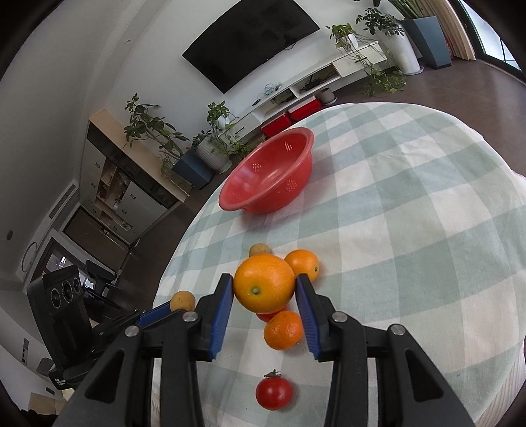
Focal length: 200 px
So how far away from us is the red bowl seen at (260,177) in this picture? (in inches)
=> It's 16.0 inches away.
would the glossy round orange seen at (263,279) be more than 2.2 inches across
Reply YES or NO.
=> NO
